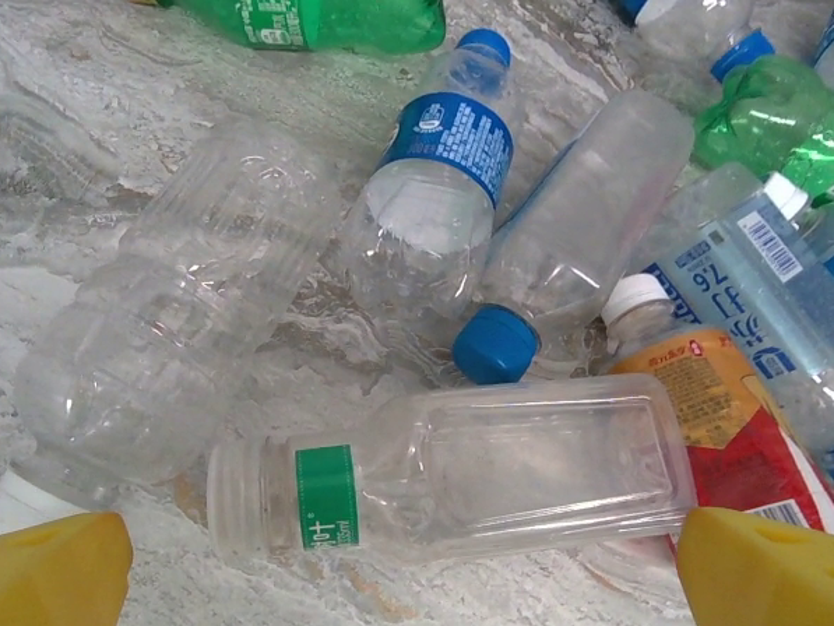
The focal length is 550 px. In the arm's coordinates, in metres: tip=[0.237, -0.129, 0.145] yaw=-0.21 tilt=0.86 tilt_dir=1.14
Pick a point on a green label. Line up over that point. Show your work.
Green label: pixel (326, 482)
Spot straight below the gripper: (329, 550)
Gap right in the image ≈ -0.003 m
Gap up in the image ≈ 0.021 m
Image right, in the arm's axes = (cos(yaw), sin(yaw)) = (cos(-0.21), sin(-0.21)) = (0.978, -0.208)
Image up, in the arm's axes = (-sin(yaw), cos(yaw)) = (0.208, 0.978)
Move = gap right · image right + gap up · image up = -0.003 · (0.978, -0.208) + 0.021 · (0.208, 0.978) = (0.001, 0.021) m
New position = tip + move = (0.237, -0.129) + (0.001, 0.021) = (0.238, -0.108) m
Distance to move = √(0.001² + 0.021²) = 0.021 m
Lined up to begin with (within 0.02 m)? 0.021 ≥ 0.02, so no
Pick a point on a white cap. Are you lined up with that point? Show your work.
White cap: pixel (18, 506)
Spot straight below the gripper: (329, 550)
Gap right in the image ≈ -0.091 m
Gap up in the image ≈ 0.010 m
Image right, in the arm's axes = (cos(yaw), sin(yaw)) = (cos(-0.21), sin(-0.21)) = (0.978, -0.208)
Image up, in the arm's axes = (-sin(yaw), cos(yaw)) = (0.208, 0.978)
Move = gap right · image right + gap up · image up = -0.091 · (0.978, -0.208) + 0.010 · (0.208, 0.978) = (-0.087, 0.029) m
New position = tip + move = (0.237, -0.129) + (-0.087, 0.029) = (0.150, -0.100) m
Distance to move = √((-0.087)² + 0.029²) = 0.092 m
Lined up (within 0.02 m)? 0.092 ≥ 0.02, so no
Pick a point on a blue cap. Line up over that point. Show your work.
Blue cap: pixel (496, 345)
Spot straight below the gripper: (329, 550)
Gap right in the image ≈ 0.061 m
Gap up in the image ≈ 0.075 m
Image right, in the arm's axes = (cos(yaw), sin(yaw)) = (cos(-0.21), sin(-0.21)) = (0.978, -0.208)
Image up, in the arm's axes = (-sin(yaw), cos(yaw)) = (0.208, 0.978)
Move = gap right · image right + gap up · image up = 0.061 · (0.978, -0.208) + 0.075 · (0.208, 0.978) = (0.075, 0.061) m
New position = tip + move = (0.237, -0.129) + (0.075, 0.061) = (0.312, -0.068) m
Distance to move = √(0.075² + 0.061²) = 0.097 m
Lined up to begin with (within 0.02 m)? 0.097 ≥ 0.02, so no
